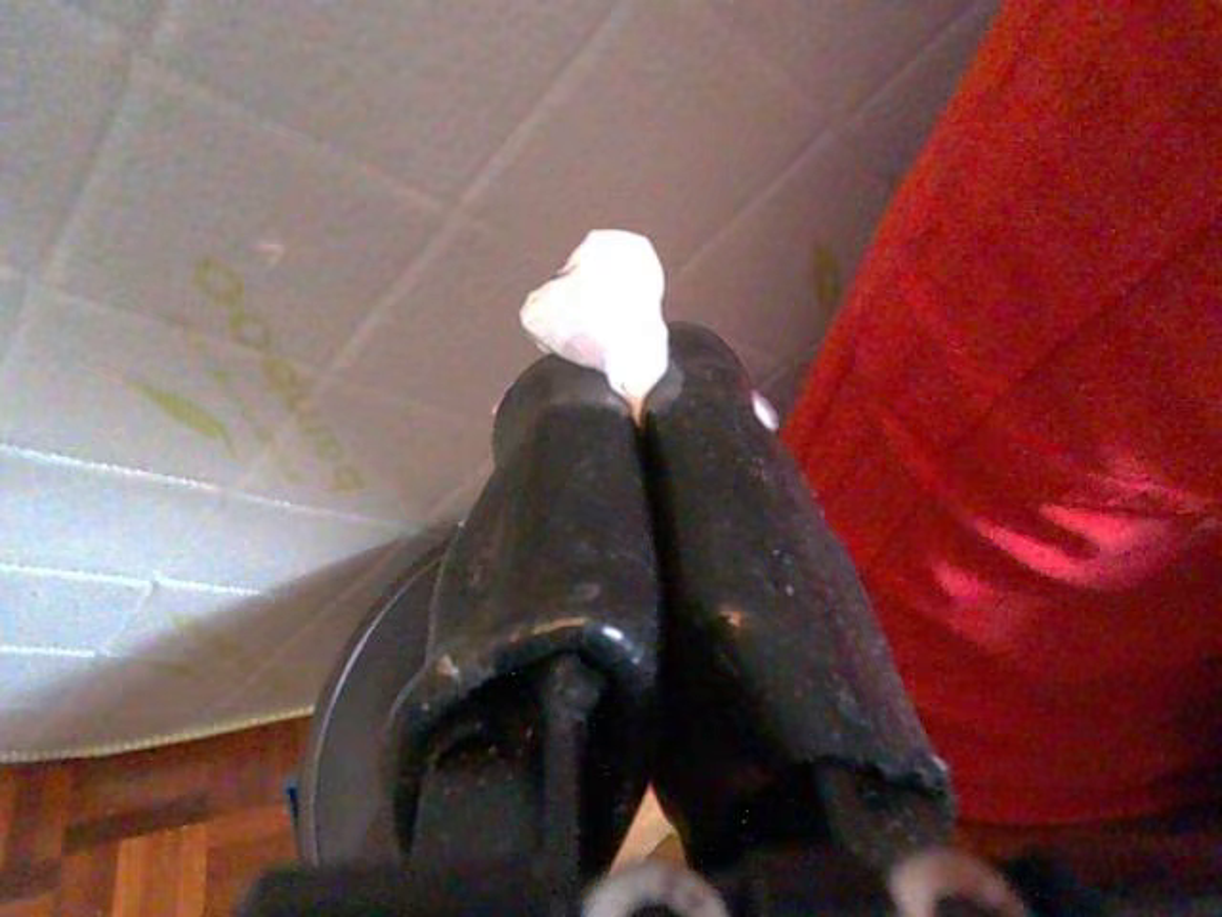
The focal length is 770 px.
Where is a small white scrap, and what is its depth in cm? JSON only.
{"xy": [602, 316], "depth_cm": 7.5}
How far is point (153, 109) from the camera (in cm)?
23.5
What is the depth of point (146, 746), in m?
0.669
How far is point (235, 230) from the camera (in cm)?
27.5
